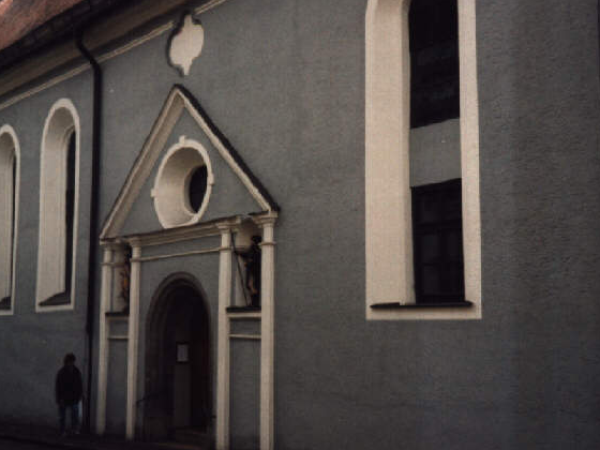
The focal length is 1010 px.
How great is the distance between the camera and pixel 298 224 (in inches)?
560

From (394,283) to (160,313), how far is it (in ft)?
17.9

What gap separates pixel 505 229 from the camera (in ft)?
37.7

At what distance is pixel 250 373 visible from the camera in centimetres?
1473

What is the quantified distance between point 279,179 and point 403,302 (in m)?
2.87

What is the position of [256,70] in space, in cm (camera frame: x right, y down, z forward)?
(-66, -235, 1532)

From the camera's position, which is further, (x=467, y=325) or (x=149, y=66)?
(x=149, y=66)

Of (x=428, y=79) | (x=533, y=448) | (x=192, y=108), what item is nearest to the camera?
(x=533, y=448)

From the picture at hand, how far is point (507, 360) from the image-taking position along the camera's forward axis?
37.0ft

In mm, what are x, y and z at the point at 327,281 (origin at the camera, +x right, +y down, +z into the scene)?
(368, 759, 13686)

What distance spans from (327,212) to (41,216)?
367 inches

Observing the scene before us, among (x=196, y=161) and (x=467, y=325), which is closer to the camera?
(x=467, y=325)

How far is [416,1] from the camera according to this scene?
44.0 feet

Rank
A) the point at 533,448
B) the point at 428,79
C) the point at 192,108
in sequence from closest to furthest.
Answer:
1. the point at 533,448
2. the point at 428,79
3. the point at 192,108

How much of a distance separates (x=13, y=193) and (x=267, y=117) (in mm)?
10577

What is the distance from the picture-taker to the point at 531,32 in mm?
11394

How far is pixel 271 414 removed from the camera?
46.7 ft

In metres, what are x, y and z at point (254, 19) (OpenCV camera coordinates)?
(-0.70, -3.14, 15.45)

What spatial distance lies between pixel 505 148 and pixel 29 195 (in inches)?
513

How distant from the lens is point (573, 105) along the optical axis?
35.7ft

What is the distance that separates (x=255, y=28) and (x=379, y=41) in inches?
106

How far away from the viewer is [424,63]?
13333mm

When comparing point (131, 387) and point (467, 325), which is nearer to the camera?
point (467, 325)
